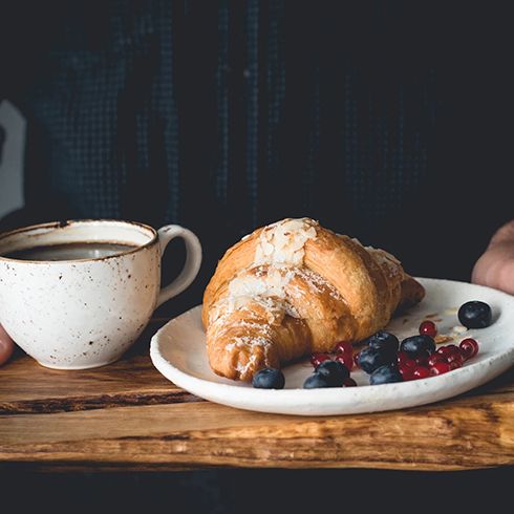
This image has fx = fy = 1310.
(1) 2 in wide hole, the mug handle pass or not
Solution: yes
